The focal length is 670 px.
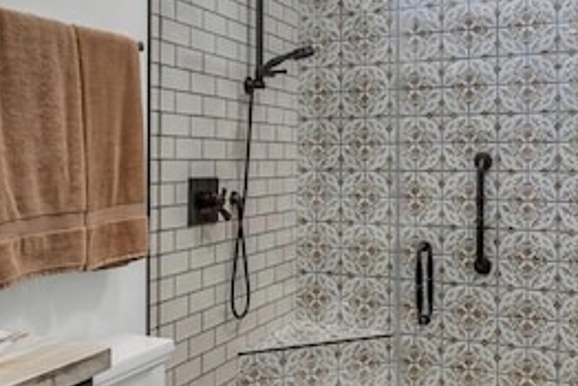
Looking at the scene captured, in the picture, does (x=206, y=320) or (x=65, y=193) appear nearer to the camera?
(x=65, y=193)

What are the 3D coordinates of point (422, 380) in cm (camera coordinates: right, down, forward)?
(55, 77, 275)

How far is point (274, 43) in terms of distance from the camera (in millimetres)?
2645

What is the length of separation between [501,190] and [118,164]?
60.7 inches

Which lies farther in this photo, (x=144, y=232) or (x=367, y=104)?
(x=367, y=104)

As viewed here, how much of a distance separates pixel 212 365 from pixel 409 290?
82 centimetres

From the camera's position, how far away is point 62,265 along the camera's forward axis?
1.80 metres

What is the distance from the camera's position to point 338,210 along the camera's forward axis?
9.00ft

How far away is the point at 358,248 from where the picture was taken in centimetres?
273

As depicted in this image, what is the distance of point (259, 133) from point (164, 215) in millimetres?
539

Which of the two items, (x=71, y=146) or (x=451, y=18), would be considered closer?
(x=71, y=146)

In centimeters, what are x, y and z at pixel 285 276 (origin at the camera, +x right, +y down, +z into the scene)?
(-1, 34, 278)

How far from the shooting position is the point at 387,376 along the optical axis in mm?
2518

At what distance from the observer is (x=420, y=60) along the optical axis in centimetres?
273

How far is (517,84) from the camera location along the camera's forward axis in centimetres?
261

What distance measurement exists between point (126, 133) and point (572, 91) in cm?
168

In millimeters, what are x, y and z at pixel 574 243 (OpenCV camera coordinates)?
(1141, 199, 2591)

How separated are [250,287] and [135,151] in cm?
89

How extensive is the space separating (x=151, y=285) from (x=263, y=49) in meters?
1.00

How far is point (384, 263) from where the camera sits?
2695 millimetres

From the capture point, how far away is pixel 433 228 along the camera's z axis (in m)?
2.75
